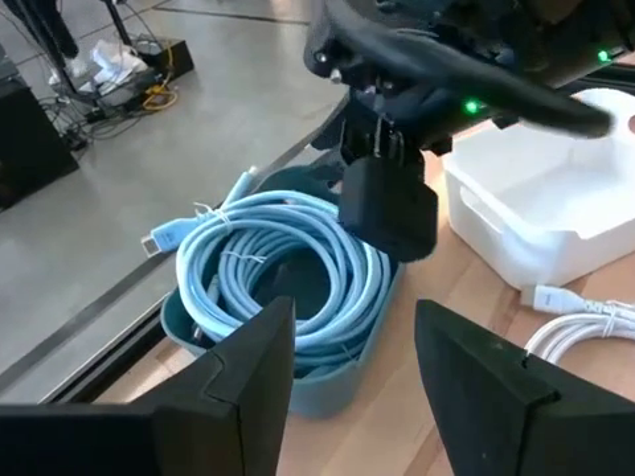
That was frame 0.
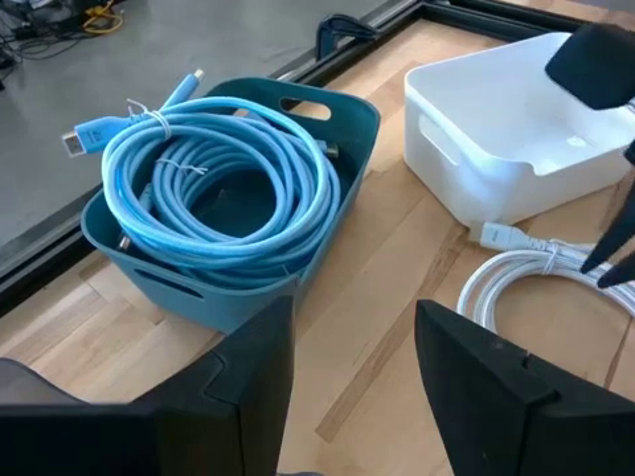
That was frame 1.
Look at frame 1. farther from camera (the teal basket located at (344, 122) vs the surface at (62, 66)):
The surface at (62, 66)
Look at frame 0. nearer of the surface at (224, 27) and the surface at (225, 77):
The surface at (225, 77)
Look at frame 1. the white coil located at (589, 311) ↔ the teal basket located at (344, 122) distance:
0.2 metres
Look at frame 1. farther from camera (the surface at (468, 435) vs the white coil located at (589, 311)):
The white coil located at (589, 311)
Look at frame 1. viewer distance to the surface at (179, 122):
0.3 metres
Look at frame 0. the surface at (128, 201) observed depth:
2.3 metres
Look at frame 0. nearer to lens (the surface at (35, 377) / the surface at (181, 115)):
The surface at (35, 377)
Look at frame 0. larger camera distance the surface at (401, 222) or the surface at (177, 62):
The surface at (177, 62)
